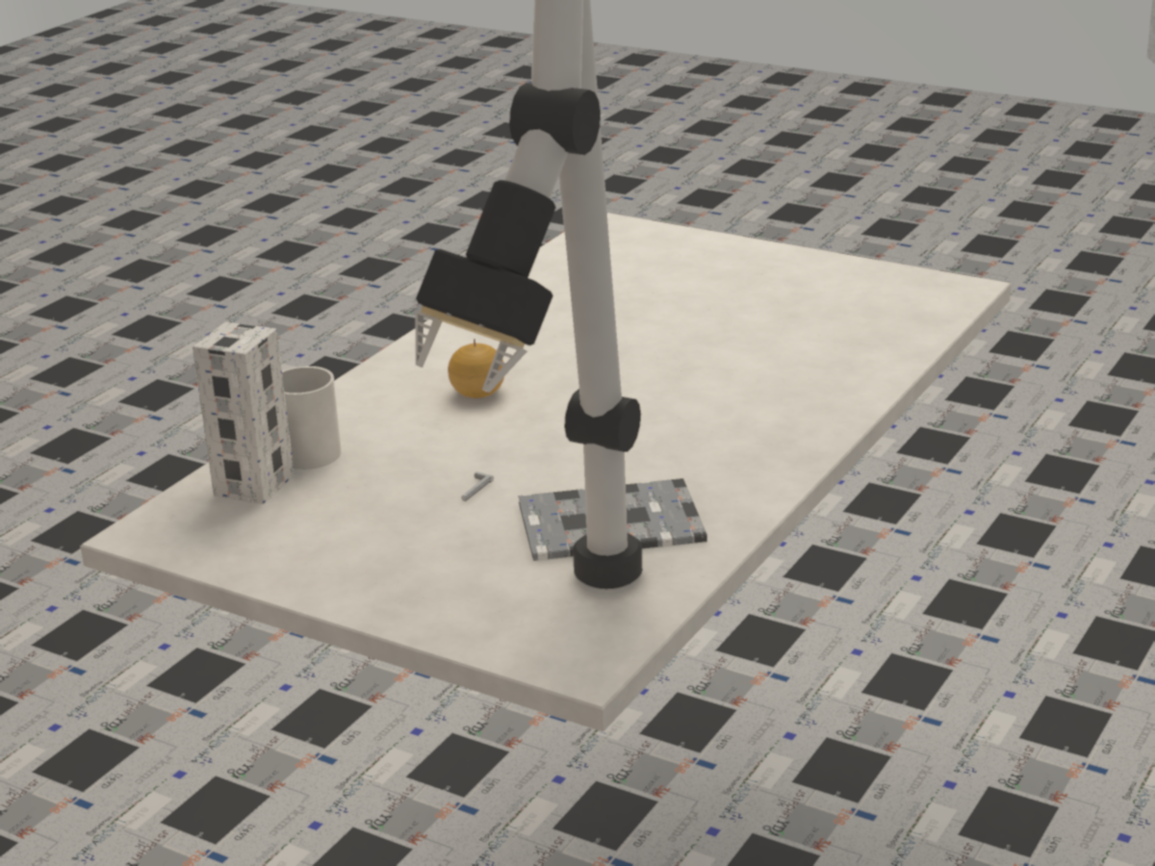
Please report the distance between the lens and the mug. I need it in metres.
It's roughly 2.31m from the lens.

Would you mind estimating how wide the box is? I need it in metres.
Approximately 0.10m.

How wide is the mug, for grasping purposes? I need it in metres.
My estimate is 0.06m.

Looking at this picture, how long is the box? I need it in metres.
Somewhere around 0.21m.

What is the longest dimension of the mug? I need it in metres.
close to 0.13m

